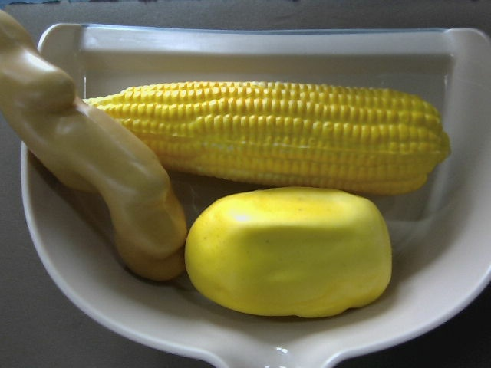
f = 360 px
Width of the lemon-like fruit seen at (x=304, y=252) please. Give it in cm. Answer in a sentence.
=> The width across the lemon-like fruit seen at (x=304, y=252) works out to 5.3 cm.
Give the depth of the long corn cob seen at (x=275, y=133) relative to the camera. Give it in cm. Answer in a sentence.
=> The long corn cob seen at (x=275, y=133) appears at a camera distance of 15.4 cm.
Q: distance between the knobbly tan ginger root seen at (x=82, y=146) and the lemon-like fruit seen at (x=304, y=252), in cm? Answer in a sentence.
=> The distance separating the knobbly tan ginger root seen at (x=82, y=146) and the lemon-like fruit seen at (x=304, y=252) is roughly 9.5 cm.
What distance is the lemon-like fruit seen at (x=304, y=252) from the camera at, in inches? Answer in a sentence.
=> The lemon-like fruit seen at (x=304, y=252) lies at roughly 5.5 in from the camera.
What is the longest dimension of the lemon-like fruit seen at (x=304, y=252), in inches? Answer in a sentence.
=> Physically, the lemon-like fruit seen at (x=304, y=252) is about 3.4 in in length.
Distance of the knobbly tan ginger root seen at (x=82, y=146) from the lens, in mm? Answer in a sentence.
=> The depth of the knobbly tan ginger root seen at (x=82, y=146) is 137 mm.
